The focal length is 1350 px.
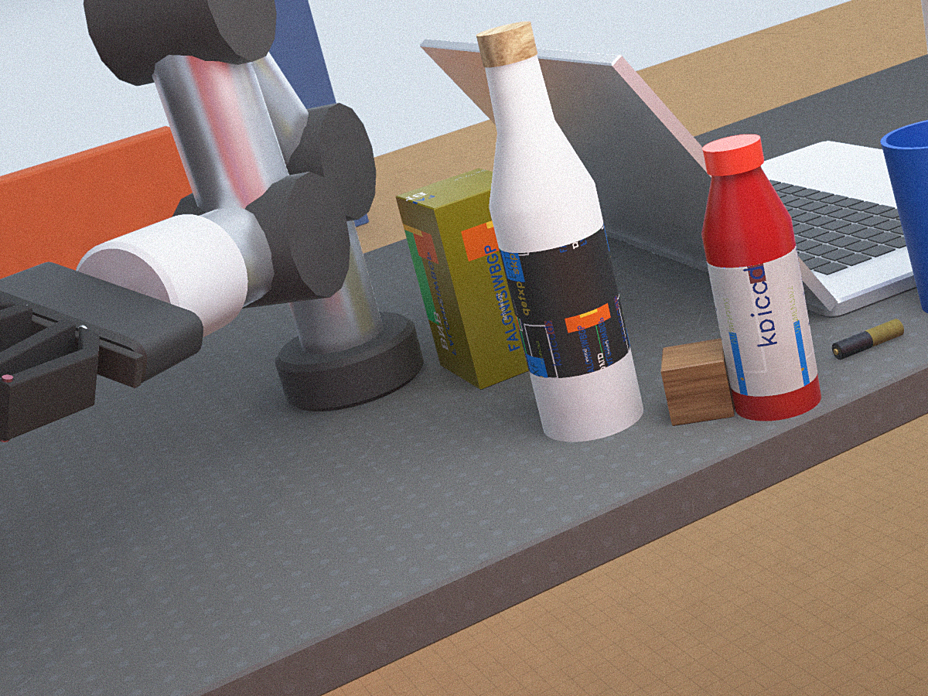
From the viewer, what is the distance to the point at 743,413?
74.1 centimetres

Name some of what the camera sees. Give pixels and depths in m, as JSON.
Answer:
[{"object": "bottle", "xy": [555, 254], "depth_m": 0.728}, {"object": "box", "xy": [463, 278], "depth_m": 0.857}]

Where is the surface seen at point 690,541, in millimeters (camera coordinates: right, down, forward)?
(335, 286, 1988)

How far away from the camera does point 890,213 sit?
38.33 inches

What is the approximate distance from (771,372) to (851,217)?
12.28 inches

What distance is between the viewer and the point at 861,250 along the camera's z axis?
91.5cm

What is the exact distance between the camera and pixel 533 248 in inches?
28.69

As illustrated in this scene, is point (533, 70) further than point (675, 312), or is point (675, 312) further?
point (675, 312)

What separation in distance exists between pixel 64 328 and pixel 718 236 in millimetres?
332

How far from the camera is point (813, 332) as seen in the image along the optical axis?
2.733 feet

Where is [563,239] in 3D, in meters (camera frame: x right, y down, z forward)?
(0.054, -0.058, 0.726)

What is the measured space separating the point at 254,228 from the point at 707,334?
0.300 metres

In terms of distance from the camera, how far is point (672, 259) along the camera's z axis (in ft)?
3.392

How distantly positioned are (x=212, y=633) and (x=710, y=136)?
2.973 ft

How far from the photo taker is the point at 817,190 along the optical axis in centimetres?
107.3

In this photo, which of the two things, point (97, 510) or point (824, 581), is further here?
point (824, 581)

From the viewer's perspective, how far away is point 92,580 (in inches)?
29.57

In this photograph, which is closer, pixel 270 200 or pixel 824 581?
pixel 270 200
